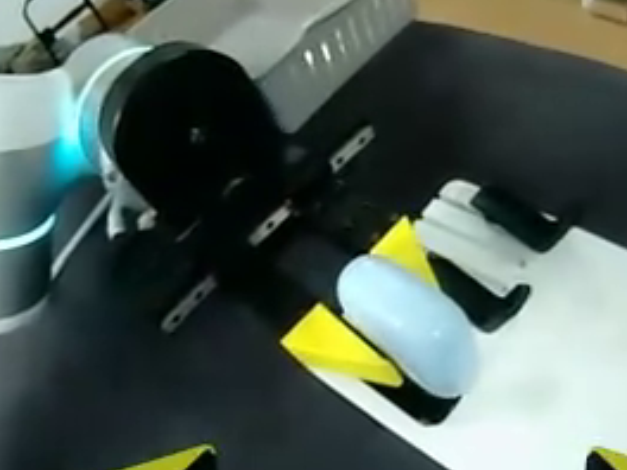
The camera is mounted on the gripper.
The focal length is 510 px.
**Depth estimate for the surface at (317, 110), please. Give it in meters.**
about 0.456 m

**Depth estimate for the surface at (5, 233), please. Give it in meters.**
about 0.289 m

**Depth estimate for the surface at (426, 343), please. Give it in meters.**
about 0.145 m

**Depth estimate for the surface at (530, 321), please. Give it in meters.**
about 0.249 m

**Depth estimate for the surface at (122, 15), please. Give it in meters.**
about 3.816 m

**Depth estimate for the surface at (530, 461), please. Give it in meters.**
about 0.206 m

